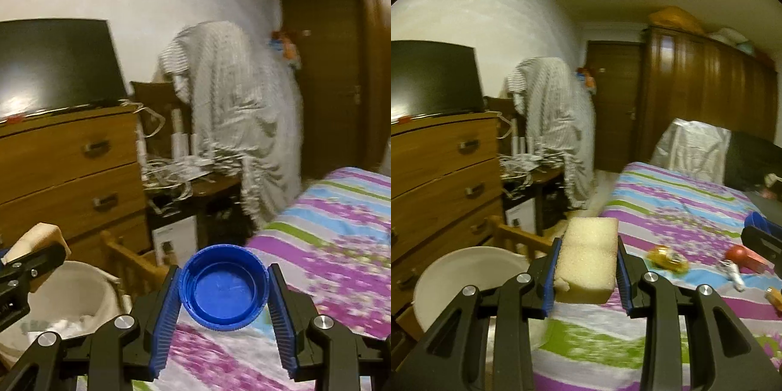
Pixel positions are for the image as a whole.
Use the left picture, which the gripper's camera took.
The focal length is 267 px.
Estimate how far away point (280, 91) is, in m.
1.787
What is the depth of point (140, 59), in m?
1.261
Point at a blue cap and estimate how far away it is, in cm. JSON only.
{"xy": [224, 285], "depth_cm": 11.2}
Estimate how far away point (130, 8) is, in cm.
109.6
